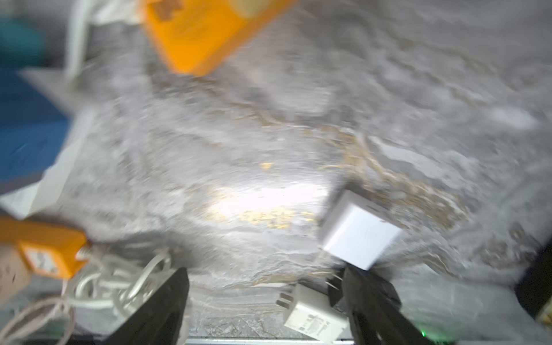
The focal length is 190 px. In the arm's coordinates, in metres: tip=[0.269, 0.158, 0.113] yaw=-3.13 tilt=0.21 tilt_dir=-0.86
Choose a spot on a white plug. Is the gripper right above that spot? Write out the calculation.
White plug: at (311, 318)
Spot straight below the gripper: (283, 192)
Error right in the image ≈ 0.036 m
Error up in the image ≈ -0.129 m
Image right, in the arm's axes = (cos(yaw), sin(yaw)) = (cos(-3.13), sin(-3.13)) = (-1.000, -0.012)
Image up, in the arm's axes = (-sin(yaw), cos(yaw)) = (0.012, -1.000)
Move = error right × image right + error up × image up = 0.036 × (-1.000, -0.012) + (-0.129) × (0.012, -1.000) = (-0.038, 0.129) m
New position = tip + move = (0.269, 0.158) + (-0.038, 0.129) = (0.231, 0.287) m
Distance to move = √((-0.038)² + 0.129²) = 0.134 m
Lined up (within 0.02 m)? 0.134 ≥ 0.02, so no
